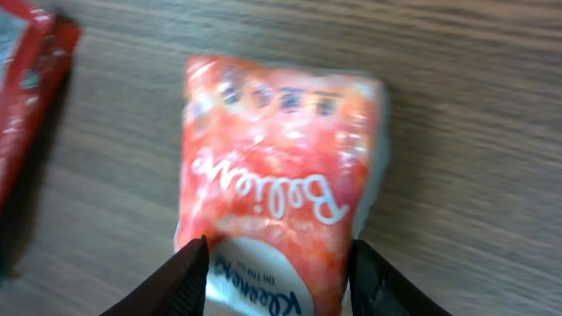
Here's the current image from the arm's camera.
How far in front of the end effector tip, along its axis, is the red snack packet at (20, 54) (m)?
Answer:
It's 0.053 metres.
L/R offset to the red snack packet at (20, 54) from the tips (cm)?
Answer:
Approximately 10.1 centimetres left.
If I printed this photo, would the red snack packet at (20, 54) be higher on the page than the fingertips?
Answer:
Yes.
